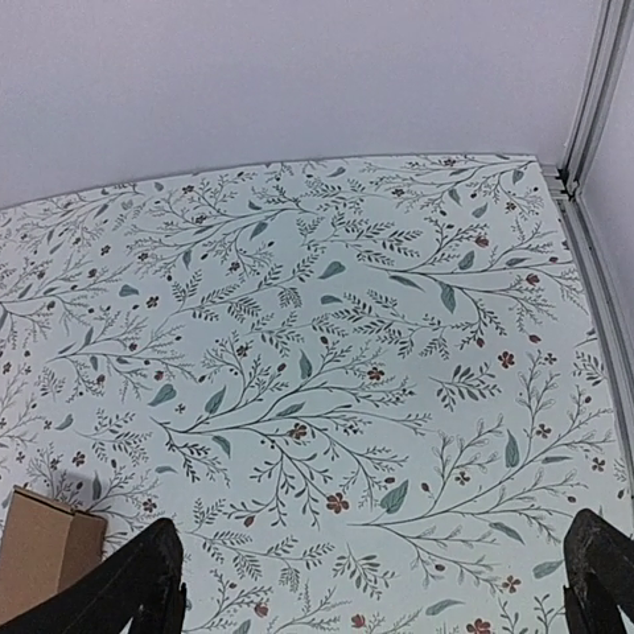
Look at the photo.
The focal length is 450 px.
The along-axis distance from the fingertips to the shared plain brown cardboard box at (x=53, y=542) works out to 0.122 m.
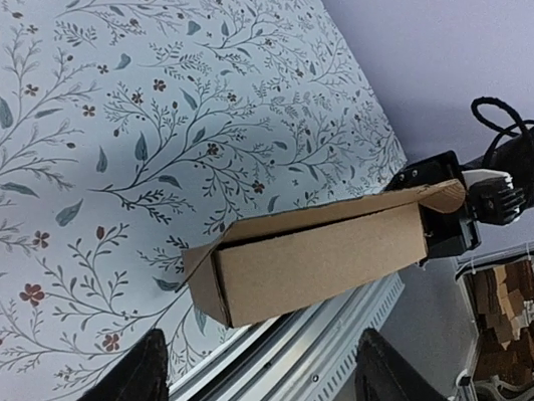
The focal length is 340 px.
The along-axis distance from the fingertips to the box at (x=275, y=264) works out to 0.101 m.
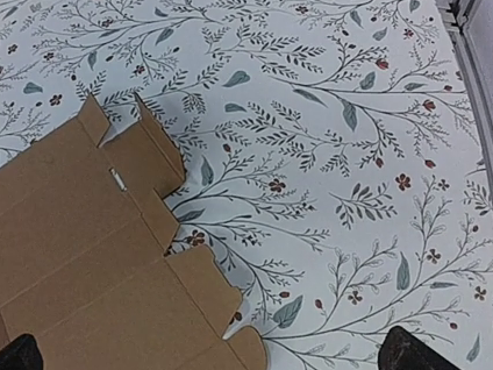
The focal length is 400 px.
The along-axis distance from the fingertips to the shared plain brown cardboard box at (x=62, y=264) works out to 0.218 m.
